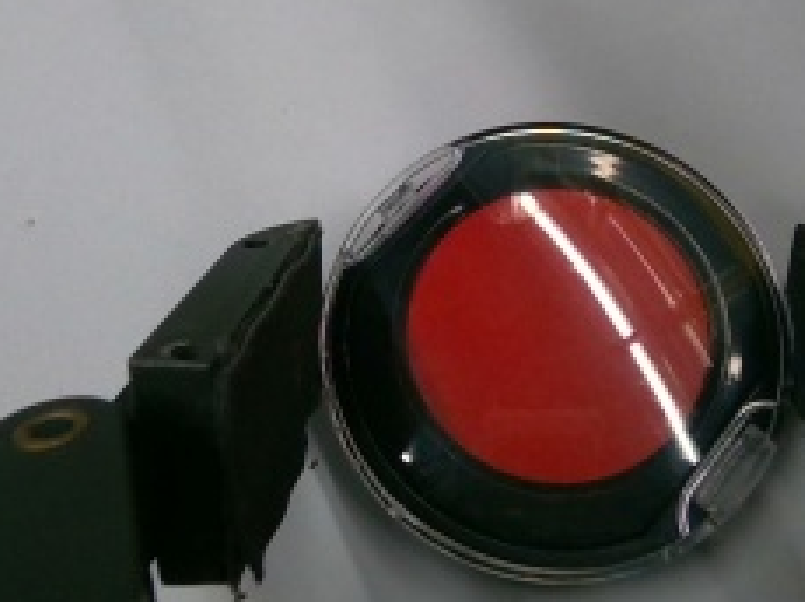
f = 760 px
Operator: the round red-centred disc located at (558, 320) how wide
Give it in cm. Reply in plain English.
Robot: To fit around the round red-centred disc located at (558, 320), the fingers should spread 3.4 centimeters.
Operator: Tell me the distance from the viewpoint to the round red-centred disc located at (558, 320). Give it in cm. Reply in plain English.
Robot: The round red-centred disc located at (558, 320) sits 8.6 centimeters from the camera.
